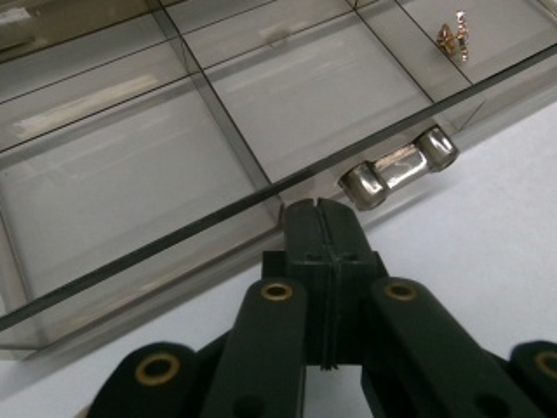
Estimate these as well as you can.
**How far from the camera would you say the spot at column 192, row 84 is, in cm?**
13.9

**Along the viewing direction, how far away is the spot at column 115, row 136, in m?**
0.129

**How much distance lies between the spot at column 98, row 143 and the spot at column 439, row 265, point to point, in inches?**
4.6

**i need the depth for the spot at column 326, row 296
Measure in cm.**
7.6

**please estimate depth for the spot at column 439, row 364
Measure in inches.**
2.1

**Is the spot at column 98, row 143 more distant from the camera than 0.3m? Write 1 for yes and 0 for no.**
0

